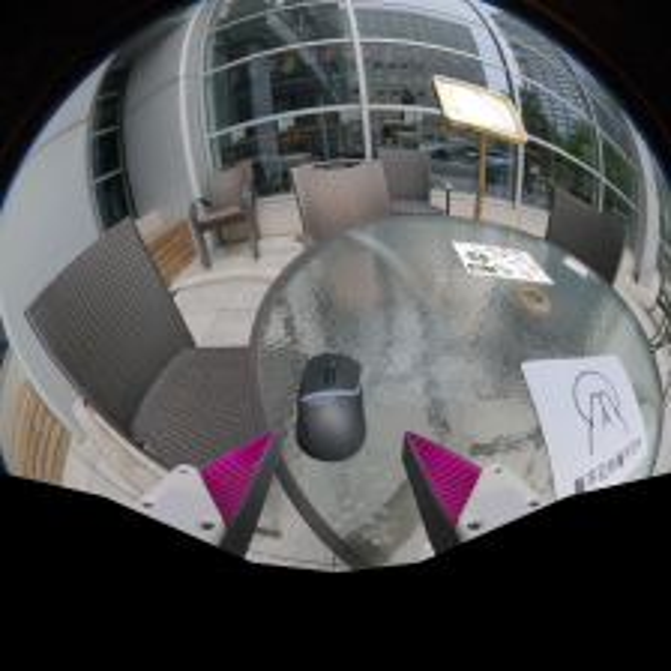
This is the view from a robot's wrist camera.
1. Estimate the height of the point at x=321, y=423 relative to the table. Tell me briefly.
Relative to the table, the height of the point at x=321, y=423 is 34 millimeters.
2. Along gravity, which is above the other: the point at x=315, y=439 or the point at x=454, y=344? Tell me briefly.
The one that's higher is the point at x=315, y=439.
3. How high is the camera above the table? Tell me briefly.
The camera is 225 millimeters above the table.
